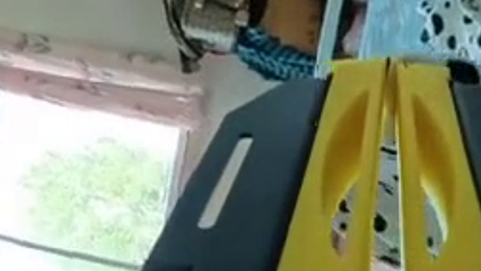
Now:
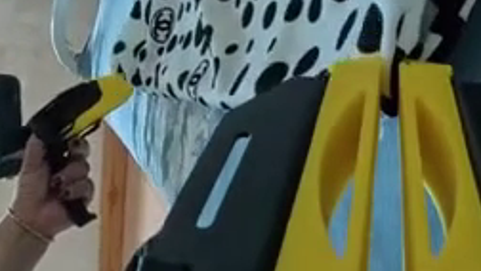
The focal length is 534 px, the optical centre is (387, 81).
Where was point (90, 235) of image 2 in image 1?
out of view
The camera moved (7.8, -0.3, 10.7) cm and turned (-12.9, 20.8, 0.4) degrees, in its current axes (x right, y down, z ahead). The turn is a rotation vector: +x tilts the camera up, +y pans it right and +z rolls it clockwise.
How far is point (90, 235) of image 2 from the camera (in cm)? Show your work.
Same point in image 1: out of view, so can't triangulate
Depth by eye ≈ 327.1 cm
